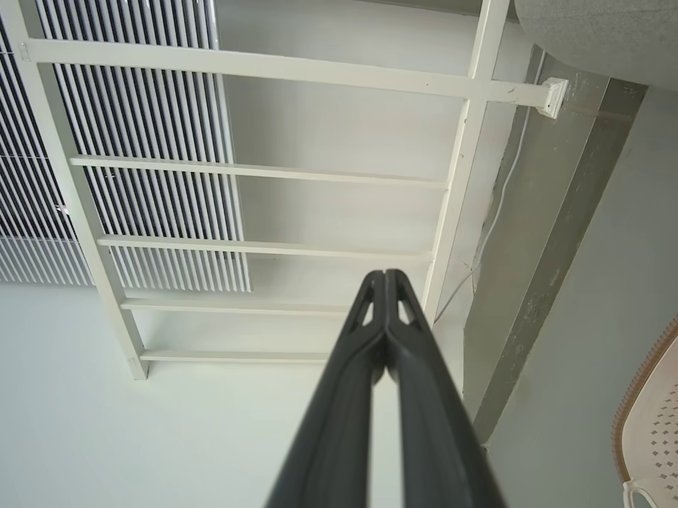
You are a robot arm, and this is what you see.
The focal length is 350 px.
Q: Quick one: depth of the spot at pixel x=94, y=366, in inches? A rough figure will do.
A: 46
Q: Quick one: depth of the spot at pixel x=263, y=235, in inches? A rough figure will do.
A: 45
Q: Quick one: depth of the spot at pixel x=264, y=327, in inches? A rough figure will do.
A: 46
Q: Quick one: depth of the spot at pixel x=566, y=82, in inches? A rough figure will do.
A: 24
